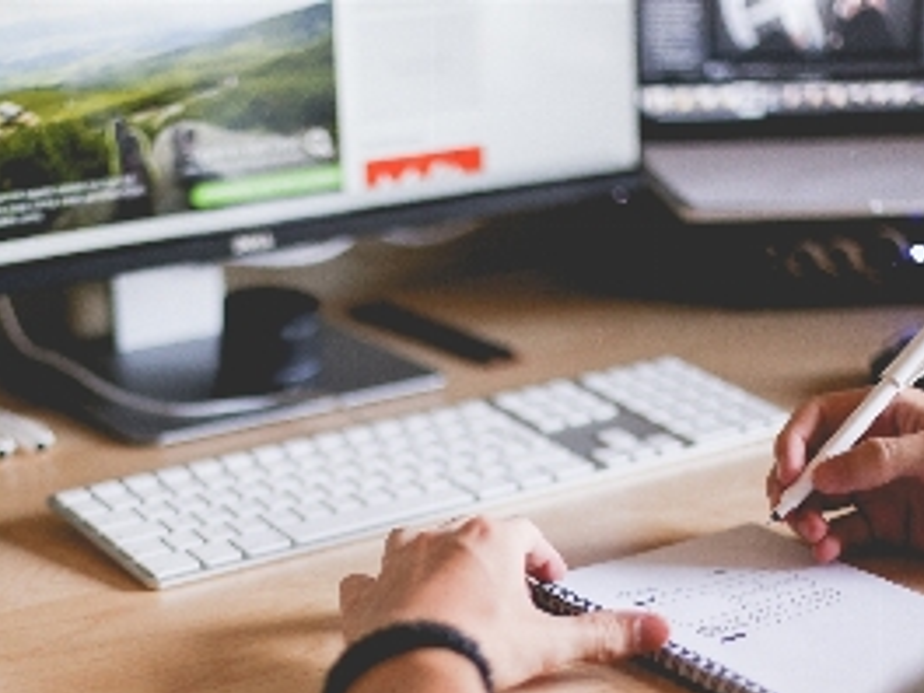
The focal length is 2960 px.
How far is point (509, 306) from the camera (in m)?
1.774
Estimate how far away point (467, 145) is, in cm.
163.7
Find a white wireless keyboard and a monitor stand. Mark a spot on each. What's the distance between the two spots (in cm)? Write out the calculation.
White wireless keyboard: at (414, 470), depth ≈ 145.6 cm
Monitor stand: at (183, 376), depth ≈ 159.1 cm
Gap in the image plane ≈ 13.1 cm
Depth gap = 159.1 - 145.6 = 13.5 cm
Distance = √(gap in the image plane² + depth gap²) = √(13.1² + 13.5²) = 18.8 cm
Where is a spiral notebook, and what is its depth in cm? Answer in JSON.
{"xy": [775, 628], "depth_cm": 127.7}
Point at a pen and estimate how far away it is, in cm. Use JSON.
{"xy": [883, 397], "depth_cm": 138.2}
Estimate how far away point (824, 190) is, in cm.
169.4
